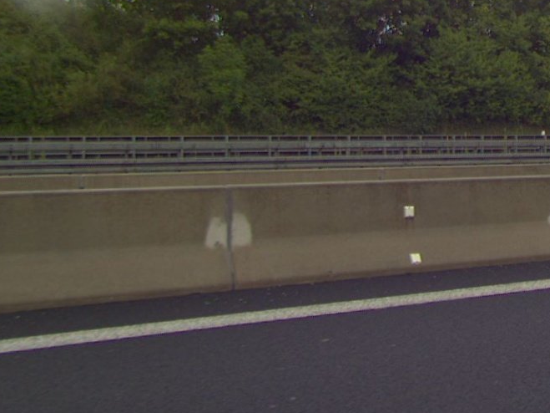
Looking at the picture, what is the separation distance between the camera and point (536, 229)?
26.4 ft

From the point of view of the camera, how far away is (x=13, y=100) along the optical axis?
1701 inches

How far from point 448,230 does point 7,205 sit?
3750 millimetres

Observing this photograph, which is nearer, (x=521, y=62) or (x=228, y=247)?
(x=228, y=247)

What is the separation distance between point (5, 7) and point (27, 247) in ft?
145

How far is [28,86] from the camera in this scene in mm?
43839

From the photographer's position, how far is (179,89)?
46845 millimetres

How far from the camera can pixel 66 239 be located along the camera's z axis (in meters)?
6.75

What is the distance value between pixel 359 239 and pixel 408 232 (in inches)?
19.3

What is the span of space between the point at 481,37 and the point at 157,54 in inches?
787

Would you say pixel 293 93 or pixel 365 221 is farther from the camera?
pixel 293 93

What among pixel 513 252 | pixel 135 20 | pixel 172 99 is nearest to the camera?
pixel 513 252

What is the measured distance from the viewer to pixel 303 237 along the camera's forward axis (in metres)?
7.29

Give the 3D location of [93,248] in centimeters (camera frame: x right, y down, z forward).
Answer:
(-134, 29, 680)

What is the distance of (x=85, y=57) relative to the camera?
46243 millimetres

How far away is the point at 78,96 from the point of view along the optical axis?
43.7m

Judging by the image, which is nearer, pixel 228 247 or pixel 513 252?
pixel 228 247

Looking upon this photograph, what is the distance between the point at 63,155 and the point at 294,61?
27.7m

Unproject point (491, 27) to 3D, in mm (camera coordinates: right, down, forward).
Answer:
(14509, -11528, 53422)

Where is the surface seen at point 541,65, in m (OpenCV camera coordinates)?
(17.73, -8.92, 52.64)

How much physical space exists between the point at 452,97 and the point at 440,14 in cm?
511

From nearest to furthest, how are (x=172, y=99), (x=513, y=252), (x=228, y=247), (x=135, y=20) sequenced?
(x=228, y=247), (x=513, y=252), (x=172, y=99), (x=135, y=20)

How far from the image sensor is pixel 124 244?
6816 millimetres
